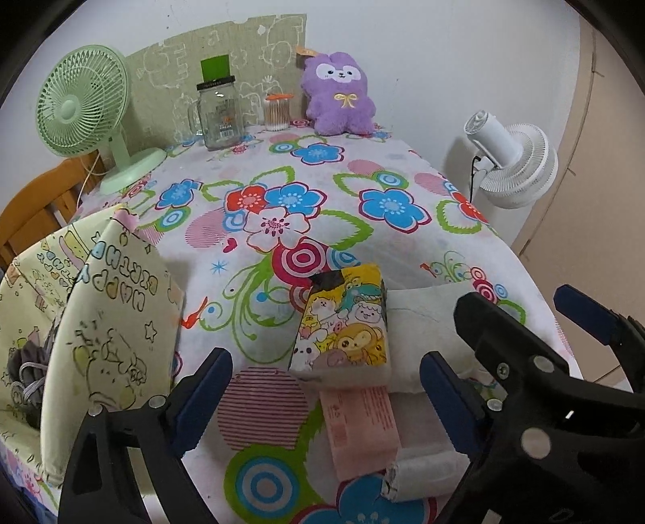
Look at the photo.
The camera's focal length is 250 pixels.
How distant is the spot at (292, 419) from the spot at (517, 306) in centimeters? Round it. About 21 cm
How distant is the spot at (332, 285) from the spot at (485, 273) in centimeters? Round it. About 16 cm
How distant is the spot at (460, 148) from the spot at (402, 296) in centimeters? Round it. About 74 cm
please estimate depth for the spot at (402, 296)
Use centimeters. Round it. About 16 cm
depth from camera for the spot at (517, 306)
Use centimeters. Round it. About 18 cm
Checking: how far is the spot at (485, 273) from my camera right now in centimeters? Round it. About 20 cm
